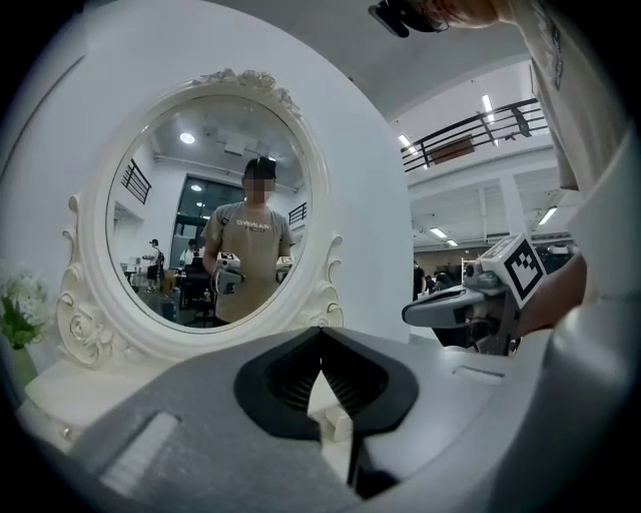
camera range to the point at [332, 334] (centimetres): 9.5
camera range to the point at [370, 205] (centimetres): 54.9
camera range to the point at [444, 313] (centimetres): 14.0
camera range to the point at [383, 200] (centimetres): 62.0
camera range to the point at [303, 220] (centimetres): 37.3
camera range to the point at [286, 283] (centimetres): 32.4
